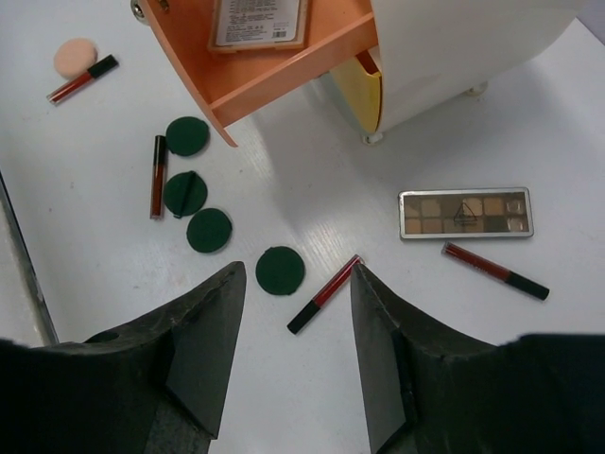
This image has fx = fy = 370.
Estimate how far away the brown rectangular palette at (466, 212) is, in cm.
36.7
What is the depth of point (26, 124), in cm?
49.7
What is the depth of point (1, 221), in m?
0.463
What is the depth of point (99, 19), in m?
0.517
